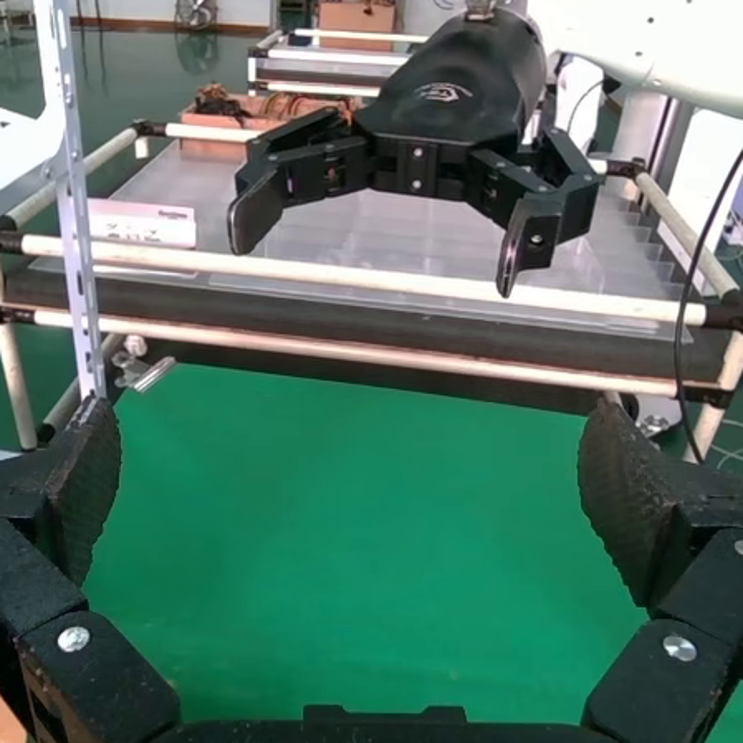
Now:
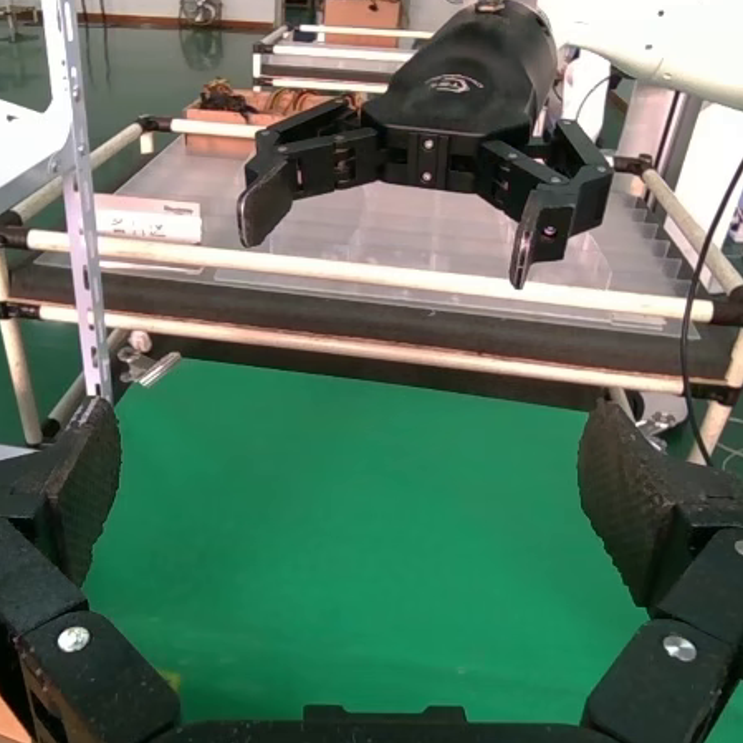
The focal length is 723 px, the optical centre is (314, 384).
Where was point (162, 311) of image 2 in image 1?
[157, 316]
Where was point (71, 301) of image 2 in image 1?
[66, 306]
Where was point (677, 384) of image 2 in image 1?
[671, 387]
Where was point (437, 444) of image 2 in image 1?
[431, 448]
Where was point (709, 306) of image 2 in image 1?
[701, 310]
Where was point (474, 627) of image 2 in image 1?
[468, 631]
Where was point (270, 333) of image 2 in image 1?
[265, 337]
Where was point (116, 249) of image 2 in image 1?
[111, 253]
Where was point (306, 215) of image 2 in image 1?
[301, 220]
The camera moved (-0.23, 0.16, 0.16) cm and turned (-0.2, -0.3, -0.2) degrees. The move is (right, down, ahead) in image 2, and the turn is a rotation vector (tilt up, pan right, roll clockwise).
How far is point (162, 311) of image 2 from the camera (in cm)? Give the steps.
In image 1: (157, 316)
Lens distortion: small
Without the rotation = (157, 316) rotated by (0.2, 0.3, 0.2) degrees = (161, 313)
Parallax in y = 313 − 311 = 2 px, too small to triangulate
Depth by eye ≈ 104.6 cm
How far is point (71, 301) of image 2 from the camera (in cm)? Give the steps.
In image 1: (66, 306)
Lens distortion: small
Without the rotation = (66, 306) rotated by (0.2, 0.3, 0.2) degrees = (70, 303)
Parallax in y = 303 − 301 = 2 px, too small to triangulate
Depth by eye ≈ 105.4 cm
